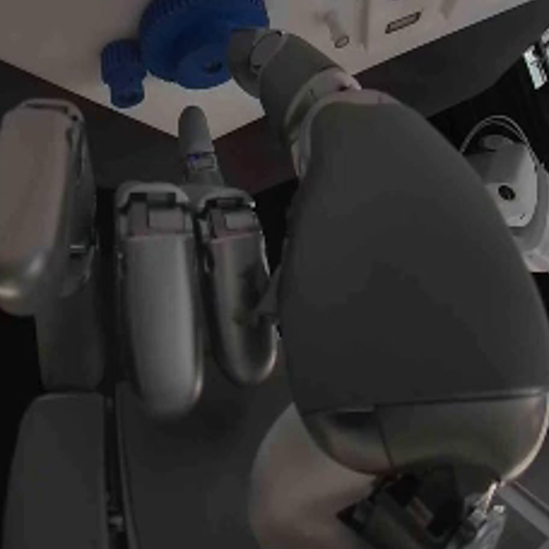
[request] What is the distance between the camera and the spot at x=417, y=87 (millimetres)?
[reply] 365 mm
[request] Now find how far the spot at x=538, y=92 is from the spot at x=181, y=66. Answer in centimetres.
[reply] 181.6 cm
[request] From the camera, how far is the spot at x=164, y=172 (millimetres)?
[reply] 342 mm
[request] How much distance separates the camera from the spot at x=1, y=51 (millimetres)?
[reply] 91 mm
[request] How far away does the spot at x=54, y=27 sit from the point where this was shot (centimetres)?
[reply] 9.3 cm
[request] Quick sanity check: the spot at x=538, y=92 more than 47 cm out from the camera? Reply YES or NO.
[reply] YES
